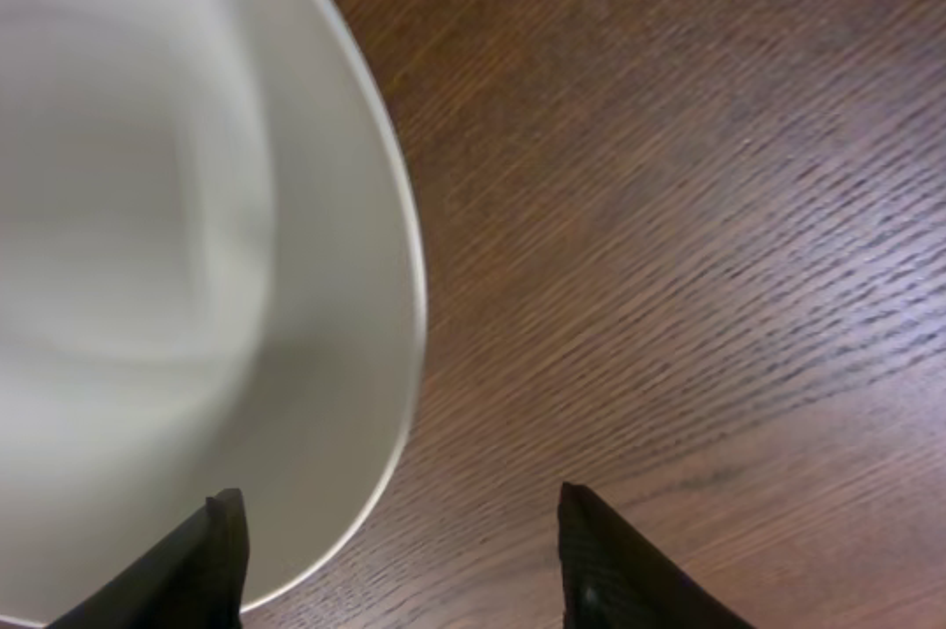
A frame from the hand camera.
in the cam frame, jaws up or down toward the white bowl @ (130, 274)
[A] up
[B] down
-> [A]
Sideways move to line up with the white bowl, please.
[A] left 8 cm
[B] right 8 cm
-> [A]
